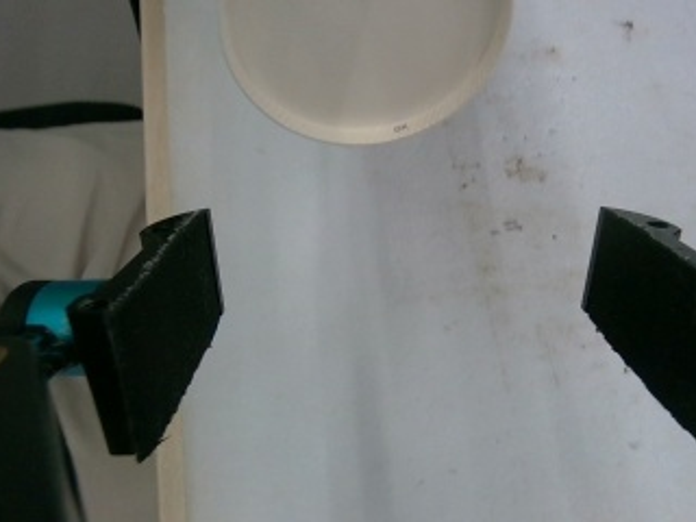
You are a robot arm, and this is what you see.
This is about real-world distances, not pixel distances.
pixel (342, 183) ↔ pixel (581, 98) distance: 13.8 centimeters
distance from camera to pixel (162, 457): 19.5 centimeters
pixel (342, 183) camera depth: 23.4 centimeters
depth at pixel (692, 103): 24.8 centimeters
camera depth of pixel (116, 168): 38.4 centimeters
